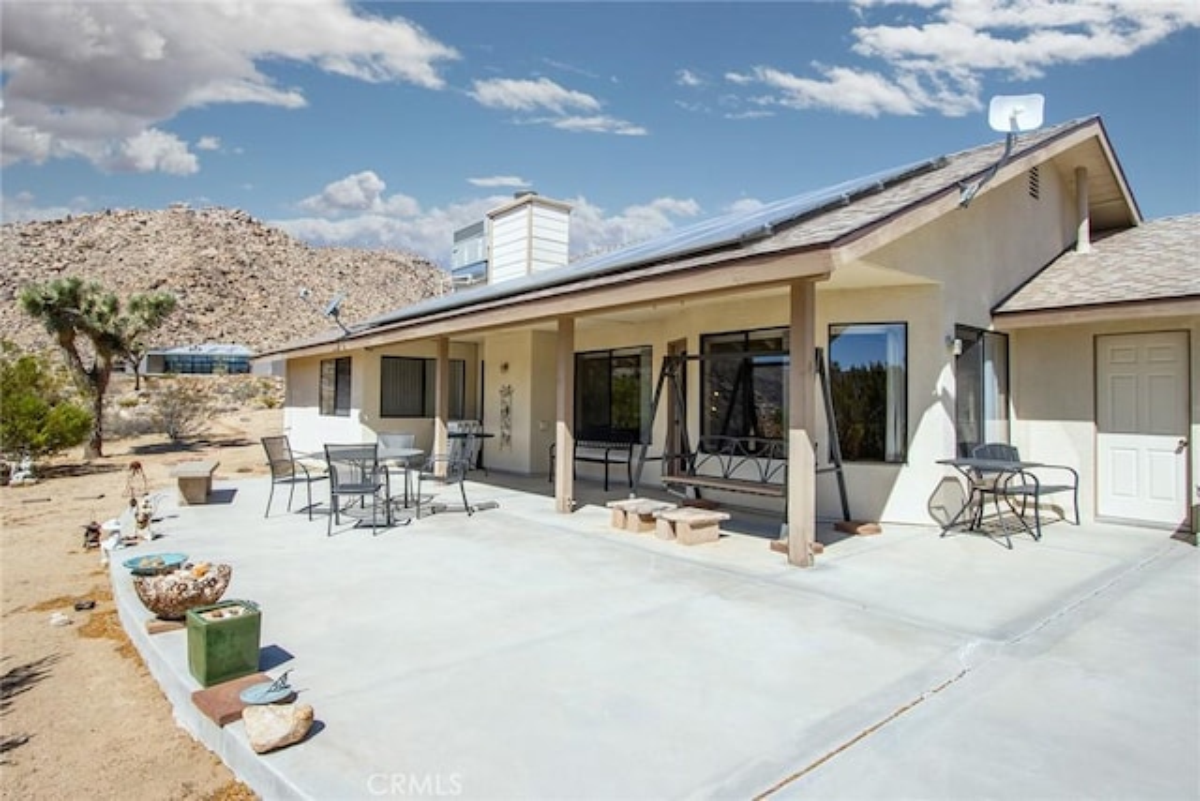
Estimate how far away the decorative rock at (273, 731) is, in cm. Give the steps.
Opposite edges: (241, 721), (314, 721)
True size ≈ 31.8 cm
Size in pixels = 314 - 241 = 73 px
Focal length ≈ 700 px
Depth = focal length · true size / size in pixels = 700 · 31.8 / 73 = 304.9 cm
